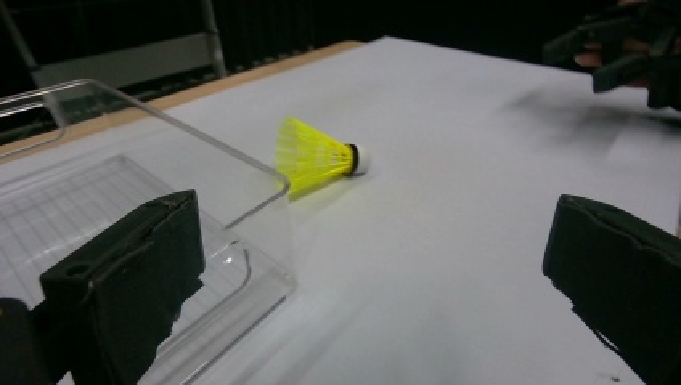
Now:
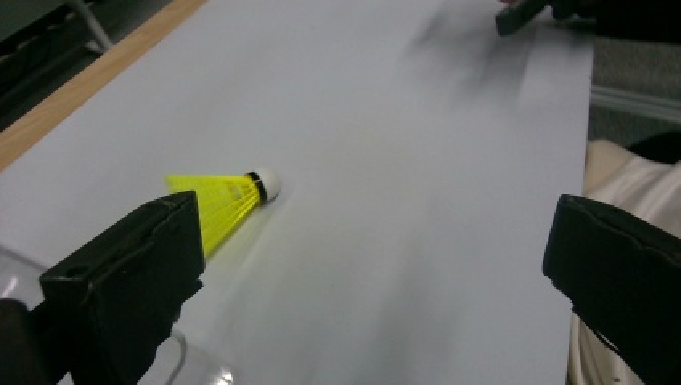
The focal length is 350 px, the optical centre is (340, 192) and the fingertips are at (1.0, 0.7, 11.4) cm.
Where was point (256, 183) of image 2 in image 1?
[353, 154]
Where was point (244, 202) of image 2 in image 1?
[338, 167]
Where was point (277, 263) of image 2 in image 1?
[352, 218]
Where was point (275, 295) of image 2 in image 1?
[345, 239]
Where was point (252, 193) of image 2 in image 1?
[347, 163]
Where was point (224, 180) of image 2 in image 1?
[330, 141]
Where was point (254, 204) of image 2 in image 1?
[344, 172]
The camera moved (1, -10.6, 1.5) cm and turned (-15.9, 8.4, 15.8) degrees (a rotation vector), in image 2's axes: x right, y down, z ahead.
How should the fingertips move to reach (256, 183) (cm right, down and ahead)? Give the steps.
In image 1: (353, 154)
Lens distortion: small
With the camera's turn undone = (353, 154) rotated by (15.9, -8.4, -15.8) degrees = (275, 55)
Shift in y = 55 - 183 = -128 px
Pixels from centre = 55 - 192 = -137 px
Depth = (focal length · move down - pixels from centre · move ahead) / shift = (350 · (-10.6) - (-137) · 1.5) / (-128) = (-3710 - (-205.5)) / (-128) = -3504.5 / (-128) = 27.4 cm
Right of the camera = (x - centre x) · depth / focal length = (256 - 340) · 27.4 / 350 = -6.6 cm
Down from the camera = (y - centre y) · depth / focal length = (183 - 192) · 27.4 / 350 = -0.7 cm
From the fingertips = (right, down, depth) - fingertips = (-6.6, -0.7, 27.4) - (1.0, 0.7, 11.4) = (-7.6, -1.4, 16.0) cm
Between the fingers? no
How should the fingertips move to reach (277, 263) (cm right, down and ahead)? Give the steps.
In image 1: (352, 218)
Lens distortion: small
With the camera's turn undone = (352, 218) rotated by (15.9, -8.4, -15.8) degrees = (294, 124)
Shift in y = 124 - 263 = -139 px
Pixels from centre = 124 - 192 = -68 px
Depth = (focal length · move down - pixels from centre · move ahead) / shift = (350 · (-10.6) - (-68) · 1.5) / (-139) = (-3710 - (-102)) / (-139) = -3608 / (-139) = 26.0 cm
Right of the camera = (x - centre x) · depth / focal length = (277 - 340) · 26.0 / 350 = -4.7 cm
Down from the camera = (y - centre y) · depth / focal length = (263 - 192) · 26.0 / 350 = 5.3 cm
From the fingertips = (right, down, depth) - fingertips = (-4.7, 5.3, 26.0) - (1.0, 0.7, 11.4) = (-5.7, 4.6, 14.6) cm
Between the fingers? no
